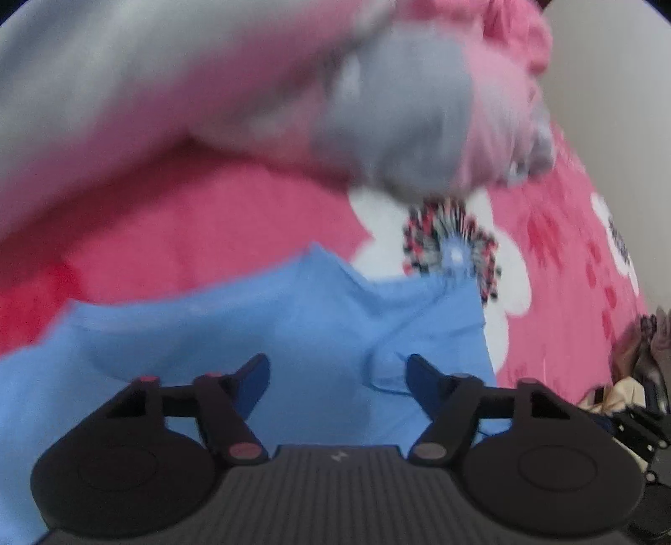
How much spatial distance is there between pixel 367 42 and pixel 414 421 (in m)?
0.303

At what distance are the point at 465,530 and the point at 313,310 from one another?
0.195 meters

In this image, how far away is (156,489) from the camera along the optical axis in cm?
4.3

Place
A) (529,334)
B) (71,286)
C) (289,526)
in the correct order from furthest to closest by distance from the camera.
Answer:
(529,334), (71,286), (289,526)

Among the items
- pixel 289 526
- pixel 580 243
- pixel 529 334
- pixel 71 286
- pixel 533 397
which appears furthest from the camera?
pixel 580 243

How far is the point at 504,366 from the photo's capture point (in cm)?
26.8

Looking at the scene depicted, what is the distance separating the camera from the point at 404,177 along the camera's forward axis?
0.872 feet

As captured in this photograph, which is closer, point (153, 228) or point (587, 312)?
point (153, 228)

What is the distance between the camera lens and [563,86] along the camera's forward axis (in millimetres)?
1007

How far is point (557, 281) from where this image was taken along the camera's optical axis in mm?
345

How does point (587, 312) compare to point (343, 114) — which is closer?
point (343, 114)

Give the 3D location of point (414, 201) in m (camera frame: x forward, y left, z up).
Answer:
(0.297, -0.077, 0.085)

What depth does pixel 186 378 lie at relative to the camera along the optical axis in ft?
0.603

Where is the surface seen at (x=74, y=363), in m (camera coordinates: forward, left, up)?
(0.155, 0.182, -0.053)

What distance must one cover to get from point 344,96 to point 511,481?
0.805 ft

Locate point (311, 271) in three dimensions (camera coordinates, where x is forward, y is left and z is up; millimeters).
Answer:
(233, 20, 12)

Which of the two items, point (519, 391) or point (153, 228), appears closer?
point (519, 391)

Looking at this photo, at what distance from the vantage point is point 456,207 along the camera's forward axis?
31.7cm

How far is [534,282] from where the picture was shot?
0.325m

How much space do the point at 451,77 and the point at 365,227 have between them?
154 millimetres

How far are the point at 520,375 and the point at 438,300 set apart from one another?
0.128 metres

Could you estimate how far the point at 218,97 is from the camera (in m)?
0.173

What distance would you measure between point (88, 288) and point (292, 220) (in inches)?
6.85
